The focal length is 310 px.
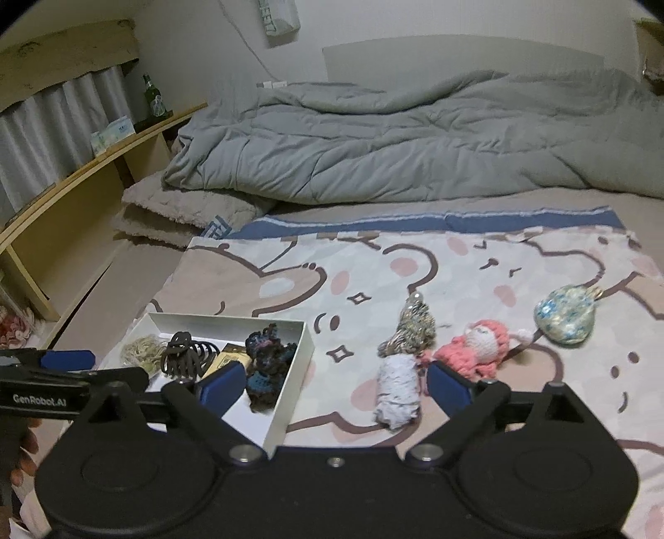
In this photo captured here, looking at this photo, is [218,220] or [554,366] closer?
[554,366]

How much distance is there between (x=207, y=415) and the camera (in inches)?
2.66

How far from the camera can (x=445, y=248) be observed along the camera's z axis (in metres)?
0.50

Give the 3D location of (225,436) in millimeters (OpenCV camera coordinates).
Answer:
(-25, 33, 60)

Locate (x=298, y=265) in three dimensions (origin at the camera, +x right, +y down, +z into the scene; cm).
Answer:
(-7.2, -4.1, 55.4)

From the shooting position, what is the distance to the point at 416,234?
1.726 ft

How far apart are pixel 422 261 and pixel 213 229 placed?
1.600 feet

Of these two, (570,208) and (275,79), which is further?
(275,79)

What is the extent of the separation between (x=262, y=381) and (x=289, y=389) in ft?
0.10

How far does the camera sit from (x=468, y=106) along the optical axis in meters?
0.76

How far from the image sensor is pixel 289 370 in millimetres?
340

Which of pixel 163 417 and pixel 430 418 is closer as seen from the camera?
pixel 163 417

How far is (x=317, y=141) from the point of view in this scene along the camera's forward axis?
74.4 cm

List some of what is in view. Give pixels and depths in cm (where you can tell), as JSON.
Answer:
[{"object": "wooden shelf", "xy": [83, 166]}, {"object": "blue speckled pouch", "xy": [565, 315], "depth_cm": 31.7}, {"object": "white box", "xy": [298, 365], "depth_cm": 35.6}, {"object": "pink crocheted doll", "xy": [477, 346], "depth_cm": 31.6}, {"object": "braided charm", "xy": [411, 327], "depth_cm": 36.3}]

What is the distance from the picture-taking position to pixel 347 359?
1.260ft

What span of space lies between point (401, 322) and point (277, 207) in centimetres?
57.2

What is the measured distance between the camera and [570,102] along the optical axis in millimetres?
628

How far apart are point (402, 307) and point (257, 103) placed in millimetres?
819
